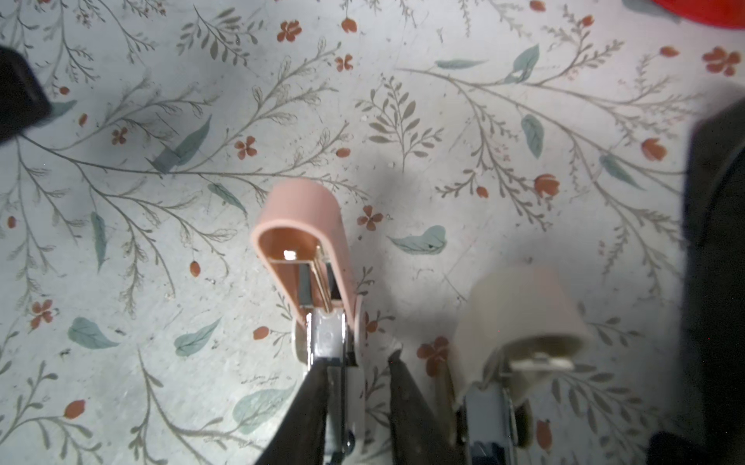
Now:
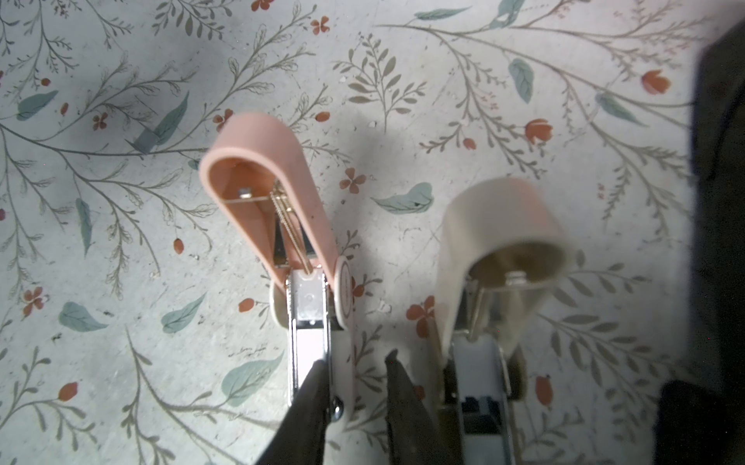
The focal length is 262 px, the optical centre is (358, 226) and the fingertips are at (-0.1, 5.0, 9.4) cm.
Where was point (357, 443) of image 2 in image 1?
out of view
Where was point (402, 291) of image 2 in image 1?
[414, 329]
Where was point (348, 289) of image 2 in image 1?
[363, 326]
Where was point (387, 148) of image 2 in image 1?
[404, 189]
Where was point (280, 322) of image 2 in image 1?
[298, 357]
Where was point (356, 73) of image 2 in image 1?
[376, 113]
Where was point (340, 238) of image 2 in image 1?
[356, 274]
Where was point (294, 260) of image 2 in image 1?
[316, 299]
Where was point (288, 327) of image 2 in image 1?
[307, 362]
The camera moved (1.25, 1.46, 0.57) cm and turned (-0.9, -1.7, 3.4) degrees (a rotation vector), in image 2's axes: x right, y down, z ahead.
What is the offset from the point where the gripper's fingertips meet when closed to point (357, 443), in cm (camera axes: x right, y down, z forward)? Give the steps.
In image 1: out of view, so can't triangulate
Depth ~ 10.6 cm
Right of the camera ~ 0.0 cm
Down from the camera ~ 8.3 cm
Offset = (right, down, depth) - fingertips = (0.0, 8.3, 10.6) - (-0.1, 5.0, 9.4) = (0.1, 3.3, 1.2) cm
Between the fingers? no
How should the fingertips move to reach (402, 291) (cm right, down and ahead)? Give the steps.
In image 1: (414, 329)
Lens distortion: small
With the camera's turn undone = (414, 329) rotated by (0.9, 1.7, -3.4) degrees = (428, 321)
Disparity in y = 321 - 291 = 30 px
Pixels from centre = 321 - 226 = 95 px
Depth = (focal length * move down - pixels from centre * move ahead) / disparity = (262 * 1.46 - 95 * 0.57) / 30 = (382.52 - 54.15) / 30 = 328.37 / 30 = 10.9 cm
Right of the camera = (x - centre x) * depth / focal length = (402 - 358) * 10.9 / 262 = 1.8 cm
Down from the camera = (y - centre y) * depth / focal length = (291 - 226) * 10.9 / 262 = 2.7 cm
Offset = (right, down, depth) - fingertips = (1.8, 2.7, 10.9) - (-0.1, 5.0, 9.4) = (1.9, -2.3, 1.5) cm
Between the fingers? no
